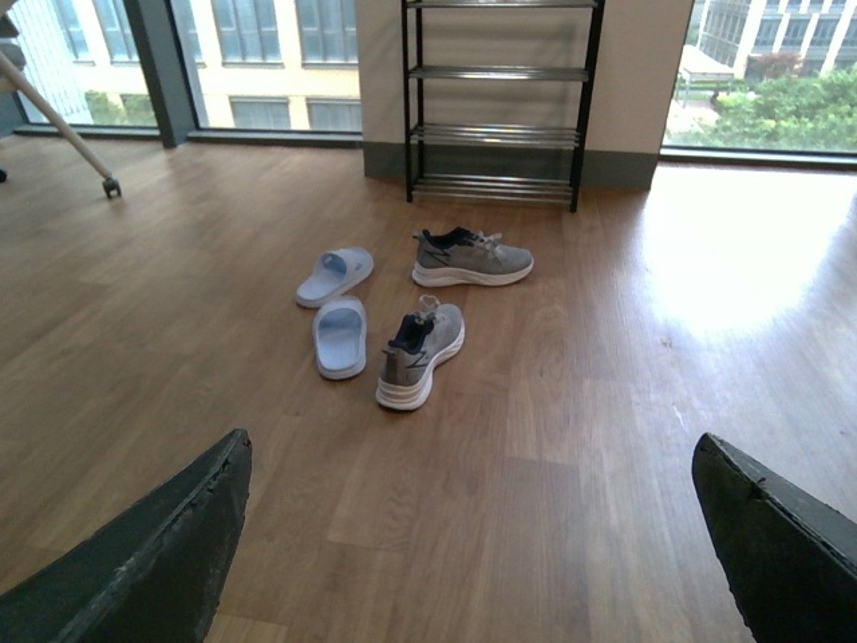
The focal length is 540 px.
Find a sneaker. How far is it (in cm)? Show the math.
Pixel: (430, 335)
Endpoints: (392, 339), (435, 365)
Apparent size = sqrt((435 - 392)**2 + (365 - 339)**2) = 50 px
Actual size ~ 8.3 cm
Distance = focal length * actual size / apparent size = 540 * 8.3 / 50 = 89.6 cm
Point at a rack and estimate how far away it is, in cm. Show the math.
Pixel: (418, 81)
Endpoints: (403, 105), (589, 105)
Apparent size = 589 - 403 = 186 px
Actual size ~ 54.7 cm
Distance = focal length * actual size / apparent size = 540 * 54.7 / 186 = 158.8 cm
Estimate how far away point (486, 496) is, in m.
0.705
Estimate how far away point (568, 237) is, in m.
1.418
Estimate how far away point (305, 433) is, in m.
0.798
